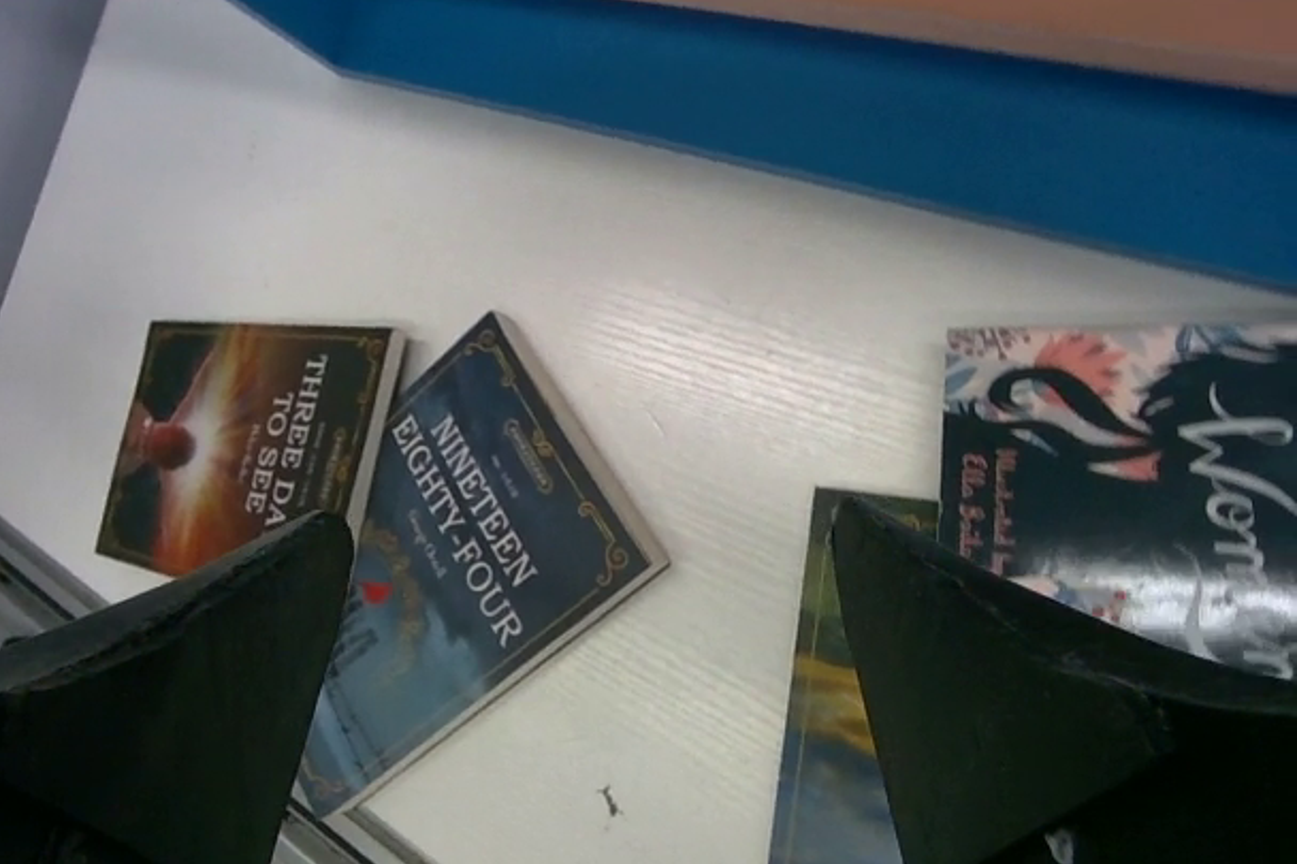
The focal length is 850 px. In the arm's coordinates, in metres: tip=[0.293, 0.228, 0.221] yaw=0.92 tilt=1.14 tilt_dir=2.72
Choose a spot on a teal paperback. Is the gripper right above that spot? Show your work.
Teal paperback: at (824, 732)
Spot straight below the gripper: (841, 563)
Gap right in the picture ≈ -0.010 m
Gap up in the picture ≈ -0.061 m
Picture right, in the arm's axes = (cos(yaw), sin(yaw)) = (cos(0.92), sin(0.92)) = (0.606, 0.796)
Picture up, in the arm's axes = (-sin(yaw), cos(yaw)) = (-0.796, 0.606)
Move = gap right × picture right + gap up × picture up = -0.010 × (0.606, 0.796) + (-0.061) × (-0.796, 0.606) = (0.042, -0.045) m
Goal = tip + move = (0.293, 0.228) + (0.042, -0.045) = (0.335, 0.183) m
Length of the move = √(0.042² + (-0.045)²) = 0.062 m
Lined up (within 0.02 m)? 0.062 ≥ 0.02, so no
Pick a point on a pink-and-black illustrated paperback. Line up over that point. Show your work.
Pink-and-black illustrated paperback: at (1127, 476)
Spot straight below the gripper: (841, 563)
Gap right in the picture ≈ 0.097 m
Gap up in the picture ≈ 0.023 m
Picture right, in the arm's axes = (cos(yaw), sin(yaw)) = (cos(0.92), sin(0.92)) = (0.606, 0.796)
Picture up, in the arm's axes = (-sin(yaw), cos(yaw)) = (-0.796, 0.606)
Move = gap right × picture right + gap up × picture up = 0.097 × (0.606, 0.796) + 0.023 × (-0.796, 0.606) = (0.040, 0.091) m
Goal = tip + move = (0.293, 0.228) + (0.040, 0.091) = (0.333, 0.319) m
Length of the move = √(0.040² + 0.091²) = 0.099 m
Lined up before the move (within 0.02 m)? 0.099 ≥ 0.02, so no
